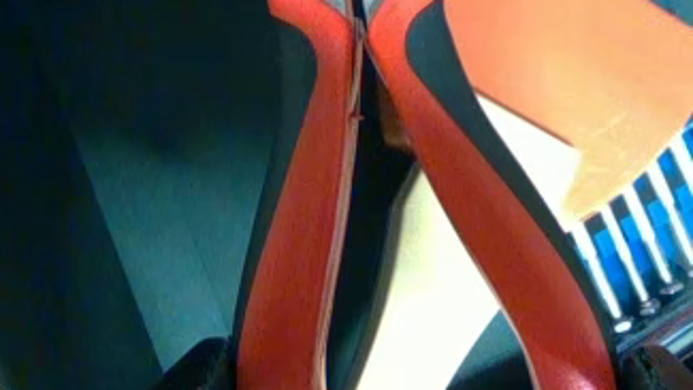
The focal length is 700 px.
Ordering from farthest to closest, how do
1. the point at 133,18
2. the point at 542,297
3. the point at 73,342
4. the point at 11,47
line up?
the point at 133,18 > the point at 11,47 > the point at 73,342 > the point at 542,297

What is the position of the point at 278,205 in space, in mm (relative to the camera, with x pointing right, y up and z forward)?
(-8, -1, 84)

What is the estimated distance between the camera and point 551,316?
8.2cm

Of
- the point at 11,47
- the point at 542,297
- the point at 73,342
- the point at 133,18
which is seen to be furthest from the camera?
the point at 133,18

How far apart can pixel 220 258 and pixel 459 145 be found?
0.11 meters

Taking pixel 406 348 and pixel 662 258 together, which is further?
pixel 662 258

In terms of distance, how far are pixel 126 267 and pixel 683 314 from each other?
14.5cm

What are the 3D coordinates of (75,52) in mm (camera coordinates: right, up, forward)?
(-66, 36, 179)

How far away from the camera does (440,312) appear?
147 mm

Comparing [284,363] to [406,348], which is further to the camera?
[406,348]

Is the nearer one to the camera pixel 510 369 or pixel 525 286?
pixel 525 286

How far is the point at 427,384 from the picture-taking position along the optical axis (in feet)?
0.48

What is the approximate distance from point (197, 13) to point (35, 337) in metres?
0.09

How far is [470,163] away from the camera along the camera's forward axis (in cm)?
8.3

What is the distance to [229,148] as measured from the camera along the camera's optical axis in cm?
18.4

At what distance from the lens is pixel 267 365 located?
83 millimetres

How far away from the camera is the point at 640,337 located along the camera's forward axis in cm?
17.8

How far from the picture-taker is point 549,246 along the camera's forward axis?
8.2cm

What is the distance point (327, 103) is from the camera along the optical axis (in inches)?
3.26

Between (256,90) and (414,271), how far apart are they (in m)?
0.07

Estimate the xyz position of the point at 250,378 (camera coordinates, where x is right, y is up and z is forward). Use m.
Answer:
(-0.011, -0.021, 0.084)

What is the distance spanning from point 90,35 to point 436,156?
127 mm
